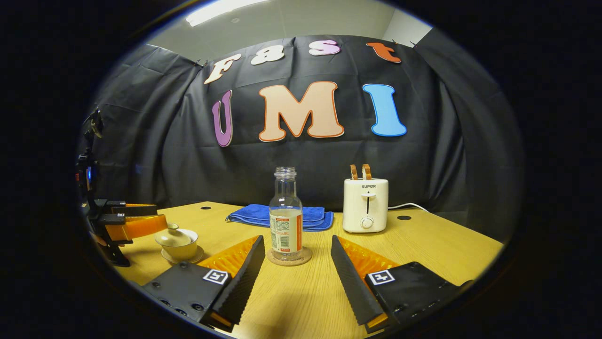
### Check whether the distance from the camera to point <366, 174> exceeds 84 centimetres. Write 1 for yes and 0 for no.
0

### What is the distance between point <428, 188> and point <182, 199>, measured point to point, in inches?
56.7 inches

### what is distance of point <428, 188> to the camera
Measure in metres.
0.475 metres

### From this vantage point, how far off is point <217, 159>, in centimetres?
73.0 centimetres

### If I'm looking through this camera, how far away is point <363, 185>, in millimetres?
347 millimetres

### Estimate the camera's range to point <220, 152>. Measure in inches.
28.4 inches

